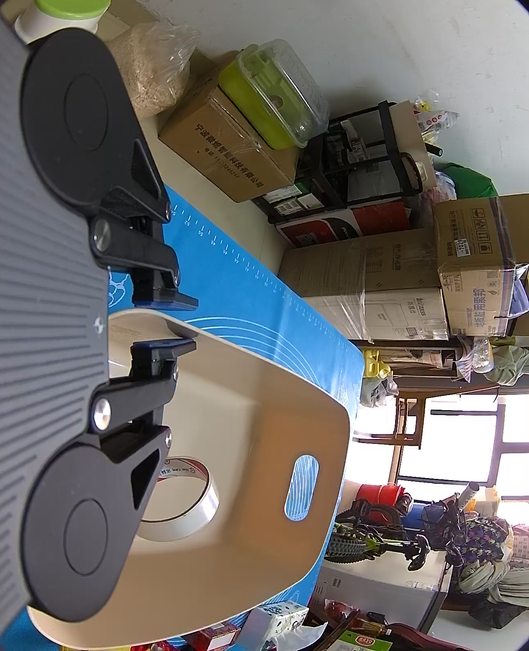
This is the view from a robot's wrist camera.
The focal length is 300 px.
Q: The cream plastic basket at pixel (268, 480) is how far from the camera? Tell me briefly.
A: Estimated at 0.324 meters.
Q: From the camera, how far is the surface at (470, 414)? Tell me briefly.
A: Maybe 2.389 meters.
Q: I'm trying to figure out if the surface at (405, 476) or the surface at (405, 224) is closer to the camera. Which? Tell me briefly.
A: The surface at (405, 224).
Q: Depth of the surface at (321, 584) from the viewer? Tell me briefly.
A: It's roughly 1.107 meters from the lens.
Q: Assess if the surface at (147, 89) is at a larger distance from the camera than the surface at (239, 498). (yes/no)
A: yes
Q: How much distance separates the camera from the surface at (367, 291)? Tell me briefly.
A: Maybe 0.918 meters.
